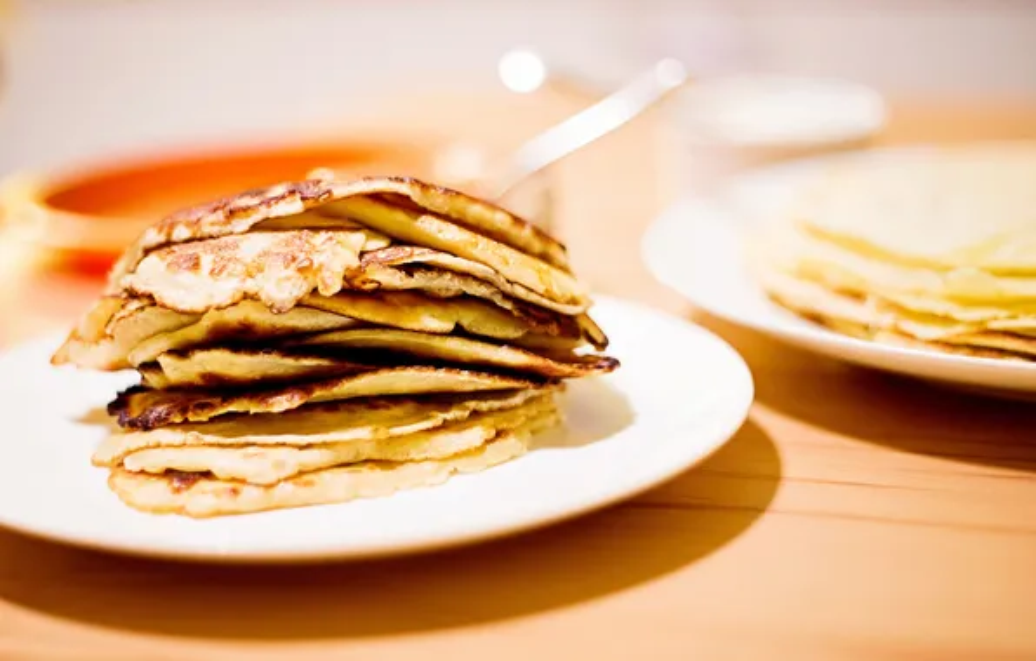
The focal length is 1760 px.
the stack of crepes at <329, 345> z distance from camera = 0.51 m
Euclidean distance pixel <796, 460> to the thin crepe at <327, 192> = 0.16 m
3D dist pixel <769, 374> to the pancake at <355, 359> = 0.17 m
farthest of pixel <225, 501> and pixel <769, 374> = pixel <769, 374>
camera range to the thin crepe at <327, 192> = 0.49 m
measured distance pixel <225, 501> to the stack of crepes at <329, 345> = 0.06 m
